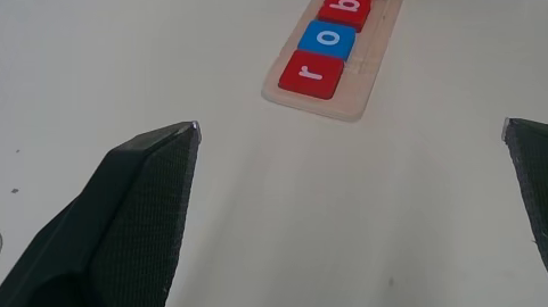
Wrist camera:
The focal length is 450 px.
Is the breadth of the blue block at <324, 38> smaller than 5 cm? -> Yes.
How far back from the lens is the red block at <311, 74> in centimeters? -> 23.5 cm.
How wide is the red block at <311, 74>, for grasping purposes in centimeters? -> 2.9 cm.
